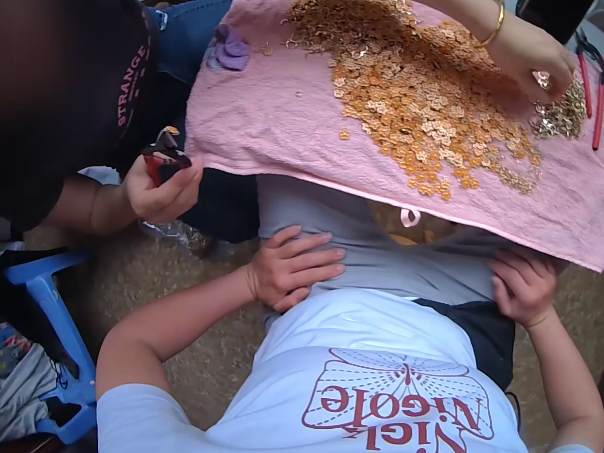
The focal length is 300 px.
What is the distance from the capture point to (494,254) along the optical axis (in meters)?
0.342

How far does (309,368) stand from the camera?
21.3 centimetres

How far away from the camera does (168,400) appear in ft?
0.693

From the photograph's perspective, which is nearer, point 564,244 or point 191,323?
point 564,244

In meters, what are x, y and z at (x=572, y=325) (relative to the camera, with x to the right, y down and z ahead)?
(0.942, 0.392, 0.691)

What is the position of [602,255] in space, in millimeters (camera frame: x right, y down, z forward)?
(385, 50, 236)

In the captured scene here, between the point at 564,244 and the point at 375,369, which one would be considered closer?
the point at 375,369

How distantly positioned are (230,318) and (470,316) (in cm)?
77.8

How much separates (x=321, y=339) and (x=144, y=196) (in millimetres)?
222

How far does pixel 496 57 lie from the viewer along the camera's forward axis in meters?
0.199

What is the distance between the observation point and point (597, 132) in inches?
8.78

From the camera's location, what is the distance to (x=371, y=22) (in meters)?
0.255

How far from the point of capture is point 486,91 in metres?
0.258

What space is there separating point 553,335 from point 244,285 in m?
0.445

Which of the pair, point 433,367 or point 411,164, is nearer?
point 433,367

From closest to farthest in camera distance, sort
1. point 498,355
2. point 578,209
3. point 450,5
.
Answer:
point 450,5, point 578,209, point 498,355

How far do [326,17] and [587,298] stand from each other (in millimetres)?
1184

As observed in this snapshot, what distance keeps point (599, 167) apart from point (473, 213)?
0.678 feet

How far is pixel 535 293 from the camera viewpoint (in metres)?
0.287

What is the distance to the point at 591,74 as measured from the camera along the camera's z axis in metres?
0.216

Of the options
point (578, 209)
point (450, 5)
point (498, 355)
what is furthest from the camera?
point (498, 355)

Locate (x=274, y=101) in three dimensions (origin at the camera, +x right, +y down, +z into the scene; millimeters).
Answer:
(-33, -135, 304)

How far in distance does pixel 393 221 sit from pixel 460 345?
529mm
